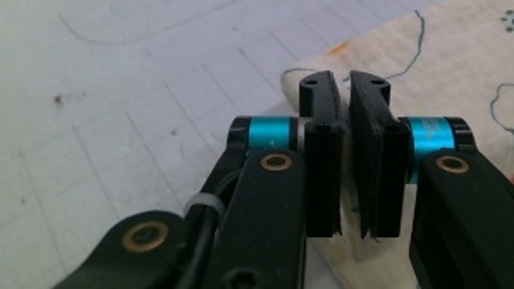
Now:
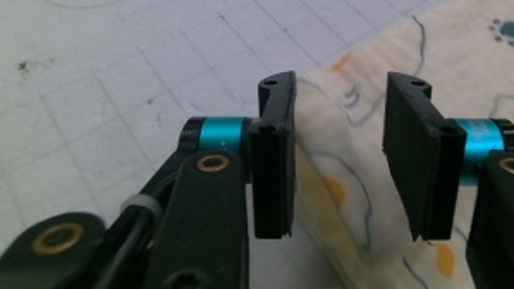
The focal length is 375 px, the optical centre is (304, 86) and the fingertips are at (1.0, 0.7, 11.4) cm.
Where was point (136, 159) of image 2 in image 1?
[161, 188]
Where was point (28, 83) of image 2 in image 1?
[62, 115]
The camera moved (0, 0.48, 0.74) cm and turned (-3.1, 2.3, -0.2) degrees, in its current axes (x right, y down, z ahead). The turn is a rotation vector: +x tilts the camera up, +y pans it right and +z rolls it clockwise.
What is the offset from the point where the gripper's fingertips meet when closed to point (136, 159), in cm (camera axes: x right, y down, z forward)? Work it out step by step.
Match in image 1: (161, 188)
Lens distortion: small
Without the rotation = (161, 188) rotated by (3.1, -2.3, 0.2) degrees = (145, 167)
Disparity in x = 145 - 136 = 9 px, too small to triangulate
Depth by eye ≈ 13.1 cm
Right of the camera = (x - centre x) · depth / focal length = (136 - 304) · 13.1 / 375 = -5.9 cm
Down from the camera = (y - centre y) · depth / focal length = (159 - 86) · 13.1 / 375 = 2.6 cm
From the fingertips = (right, down, depth) - fingertips = (-5.9, 2.6, 13.1) - (1.0, 0.7, 11.4) = (-6.9, 1.9, 1.7) cm
Between the fingers? no
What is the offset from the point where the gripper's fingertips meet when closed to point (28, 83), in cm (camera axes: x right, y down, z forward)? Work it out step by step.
Match in image 1: (62, 115)
Lens distortion: small
Without the rotation = (62, 115) rotated by (3.1, -2.3, 0.2) degrees = (41, 94)
Disparity in x = 41 - 28 = 13 px
Pixels from centre = 41 - 304 = -263 px
Depth = (focal length · move right - pixels from centre · move ahead) / disparity = (375 · 0 - (-263) · 0.74) / 13 = (0 - (-194.62)) / 13 = 194.62 / 13 = 15.0 cm
Right of the camera ≈ -11.2 cm
Down from the camera ≈ -0.1 cm
From the fingertips = (right, down, depth) - fingertips = (-11.2, -0.1, 15.0) - (1.0, 0.7, 11.4) = (-12.2, -0.8, 3.6) cm
Between the fingers? no
